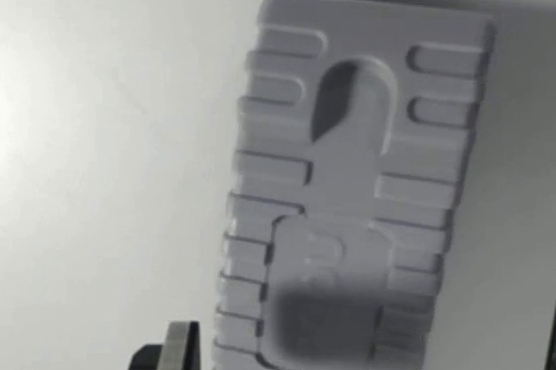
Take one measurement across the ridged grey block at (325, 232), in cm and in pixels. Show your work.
True size: about 5.1 cm
Edge pixels: (228, 213), (444, 257)
Size in the image = sqrt((444 - 228)^2 + (257 - 213)^2) = 220 px
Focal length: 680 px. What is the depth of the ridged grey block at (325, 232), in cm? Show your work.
Depth = focal length * true size / size in the image = 680 * 5.1 / 220 = 15.8 cm
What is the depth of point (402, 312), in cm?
16.0
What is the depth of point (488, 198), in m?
0.200
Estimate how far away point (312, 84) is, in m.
0.156
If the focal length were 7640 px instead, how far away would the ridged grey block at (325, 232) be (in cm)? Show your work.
Depth = focal length * true size / size in the image = 7640 * 5.1 / 220 = 177.1 cm
